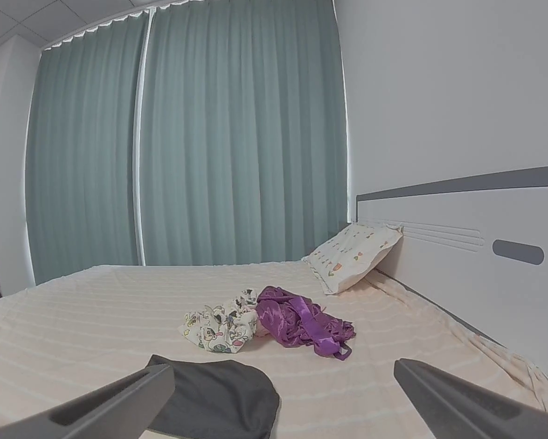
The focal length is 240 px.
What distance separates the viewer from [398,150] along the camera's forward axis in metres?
1.072

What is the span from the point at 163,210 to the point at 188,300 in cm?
124.1

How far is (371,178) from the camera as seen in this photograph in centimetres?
143.6

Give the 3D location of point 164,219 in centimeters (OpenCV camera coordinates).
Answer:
(-93.9, -1.4, 197.7)

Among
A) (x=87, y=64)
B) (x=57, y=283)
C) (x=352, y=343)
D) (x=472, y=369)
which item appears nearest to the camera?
(x=472, y=369)

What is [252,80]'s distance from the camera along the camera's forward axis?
6.309ft

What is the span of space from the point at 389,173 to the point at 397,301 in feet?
2.204

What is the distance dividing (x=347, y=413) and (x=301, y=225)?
167.4cm

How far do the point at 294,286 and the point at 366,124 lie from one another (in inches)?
44.23

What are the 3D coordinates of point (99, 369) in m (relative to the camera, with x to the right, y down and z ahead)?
(-0.438, 0.359, 0.449)

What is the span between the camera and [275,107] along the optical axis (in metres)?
1.932

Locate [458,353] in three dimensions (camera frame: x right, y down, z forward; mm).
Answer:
(473, 328, 463)

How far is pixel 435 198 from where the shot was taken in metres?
0.764

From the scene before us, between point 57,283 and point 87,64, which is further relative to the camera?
point 87,64

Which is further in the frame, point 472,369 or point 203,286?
point 203,286

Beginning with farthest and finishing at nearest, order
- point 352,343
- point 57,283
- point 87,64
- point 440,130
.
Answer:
point 87,64
point 57,283
point 440,130
point 352,343

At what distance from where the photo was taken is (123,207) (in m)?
1.961

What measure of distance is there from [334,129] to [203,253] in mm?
1509

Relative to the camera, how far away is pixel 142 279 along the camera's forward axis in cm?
129.3

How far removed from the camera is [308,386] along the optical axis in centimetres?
42.9

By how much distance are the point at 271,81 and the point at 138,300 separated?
6.207ft

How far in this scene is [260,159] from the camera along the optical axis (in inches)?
76.91

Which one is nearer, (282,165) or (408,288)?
(408,288)
